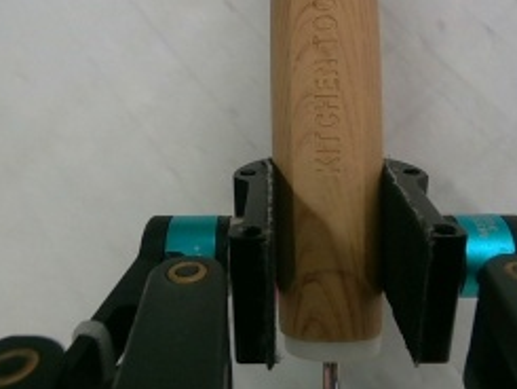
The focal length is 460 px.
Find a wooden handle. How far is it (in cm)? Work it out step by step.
Location: (326, 49)
Opposite edges: (273, 135), (380, 135)
Apparent size = 380 - 273 = 107 px
Real size ~ 2.2 cm
Depth = focal length * real size / apparent size = 460 * 2.2 / 107 = 9.5 cm
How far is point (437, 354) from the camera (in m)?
0.07
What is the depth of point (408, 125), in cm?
12.0
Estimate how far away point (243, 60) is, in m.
0.14
